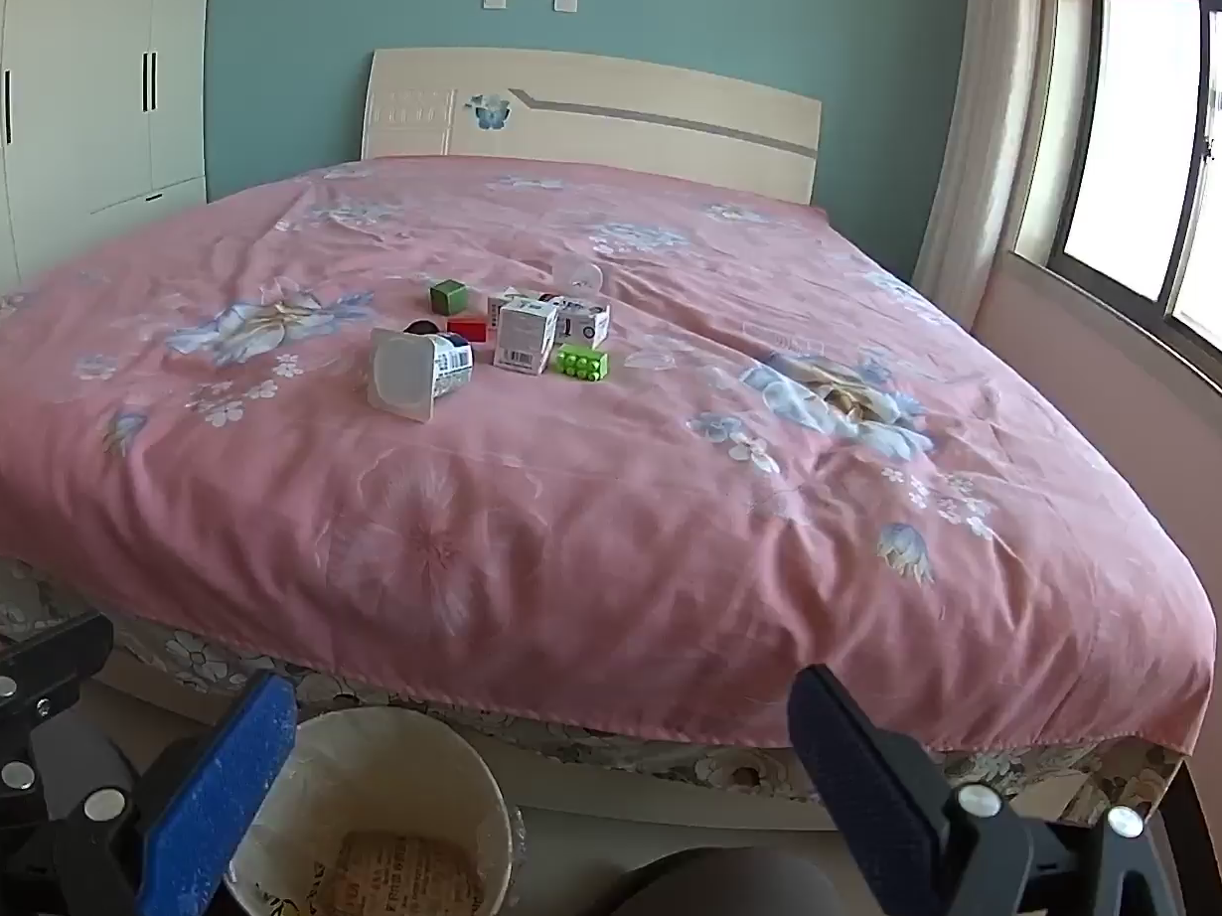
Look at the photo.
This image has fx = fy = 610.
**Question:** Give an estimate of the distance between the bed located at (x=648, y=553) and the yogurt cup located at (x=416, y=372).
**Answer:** ~0.211 metres

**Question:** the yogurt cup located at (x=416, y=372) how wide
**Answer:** ~0.079 metres

